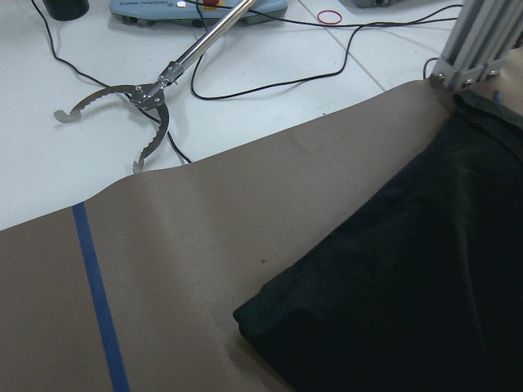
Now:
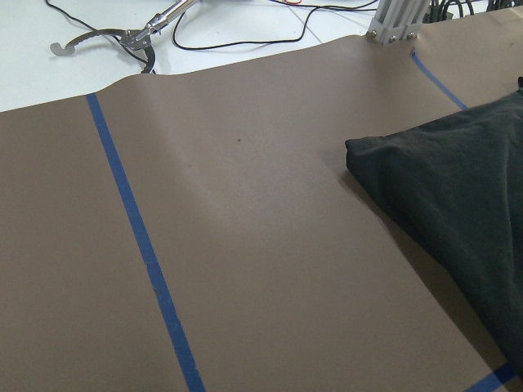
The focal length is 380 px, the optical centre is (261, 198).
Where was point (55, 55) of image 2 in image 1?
[61, 122]
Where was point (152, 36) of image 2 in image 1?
[166, 89]
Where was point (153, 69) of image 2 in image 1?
[167, 131]
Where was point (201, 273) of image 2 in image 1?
out of view
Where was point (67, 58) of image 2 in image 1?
[73, 124]
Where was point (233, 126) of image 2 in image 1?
[255, 241]
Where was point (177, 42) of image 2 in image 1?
[196, 92]
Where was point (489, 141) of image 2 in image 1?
out of view
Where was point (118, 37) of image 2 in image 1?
[129, 94]
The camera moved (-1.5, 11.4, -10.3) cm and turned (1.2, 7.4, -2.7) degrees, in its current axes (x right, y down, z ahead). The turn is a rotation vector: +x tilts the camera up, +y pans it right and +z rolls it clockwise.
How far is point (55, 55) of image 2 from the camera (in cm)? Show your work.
In image 1: (61, 122)
Lens distortion: small
With the camera's turn undone = (61, 122) rotated by (-1.2, -7.4, 2.7) degrees = (-1, 113)
Disparity in y = 113 - 55 = 58 px
Pixels from centre = 113 - 198 = -85 px
Depth = (focal length × move down - pixels from centre × move ahead) / disparity = (380 × 11.4 - (-85) × (-10.3)) / 58 = (4332 - 875.5) / 58 = 3456.5 / 58 = 59.6 cm
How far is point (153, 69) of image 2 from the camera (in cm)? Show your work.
In image 1: (167, 131)
Lens distortion: small
With the camera's turn undone = (167, 131) rotated by (-1.2, -7.4, 2.7) degrees = (117, 131)
Disparity in y = 131 - 69 = 62 px
Pixels from centre = 131 - 198 = -67 px
Depth = (focal length × move down - pixels from centre × move ahead) / disparity = (380 × 11.4 - (-67) × (-10.3)) / 62 = (4332 - 690.1) / 62 = 3641.9 / 62 = 58.7 cm
